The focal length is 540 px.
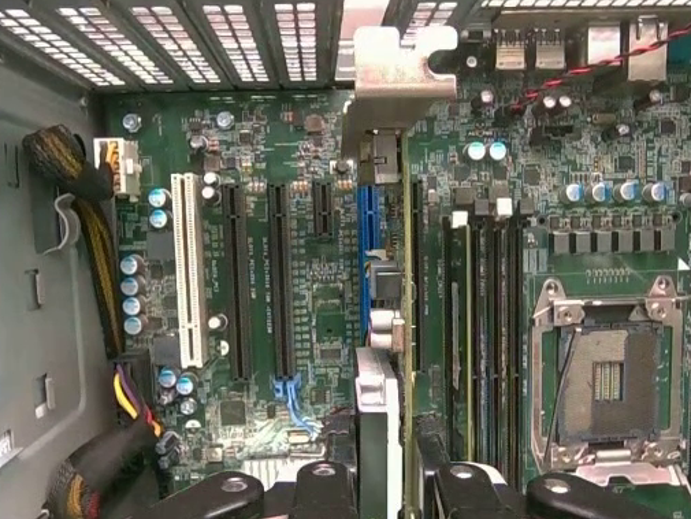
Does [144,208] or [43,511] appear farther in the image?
[144,208]

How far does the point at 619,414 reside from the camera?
262 mm

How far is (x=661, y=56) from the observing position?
225 mm

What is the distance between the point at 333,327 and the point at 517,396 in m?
0.10

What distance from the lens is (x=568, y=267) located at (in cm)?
25.7

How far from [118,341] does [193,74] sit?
122 millimetres

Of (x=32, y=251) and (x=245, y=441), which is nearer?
(x=32, y=251)

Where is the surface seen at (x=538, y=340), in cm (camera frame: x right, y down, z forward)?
(9.3, 3.9, 25.8)

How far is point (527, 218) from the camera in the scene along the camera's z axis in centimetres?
24.0

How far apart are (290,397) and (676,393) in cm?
19.1

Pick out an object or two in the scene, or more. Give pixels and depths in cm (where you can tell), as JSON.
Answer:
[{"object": "gpu", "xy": [381, 397]}, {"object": "empty CPU socket", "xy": [605, 378], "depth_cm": 26.0}, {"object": "motherboard", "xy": [256, 274], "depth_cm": 25.2}]

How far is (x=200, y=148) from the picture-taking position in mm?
241

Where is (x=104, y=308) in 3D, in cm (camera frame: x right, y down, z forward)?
(-10.7, 2.2, 23.9)

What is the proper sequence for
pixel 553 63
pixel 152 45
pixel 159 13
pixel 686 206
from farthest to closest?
pixel 686 206 > pixel 553 63 > pixel 152 45 > pixel 159 13

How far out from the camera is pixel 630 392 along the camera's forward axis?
26.2 cm

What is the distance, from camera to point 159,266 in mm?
248

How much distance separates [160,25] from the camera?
0.17 meters

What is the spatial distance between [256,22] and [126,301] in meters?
0.14
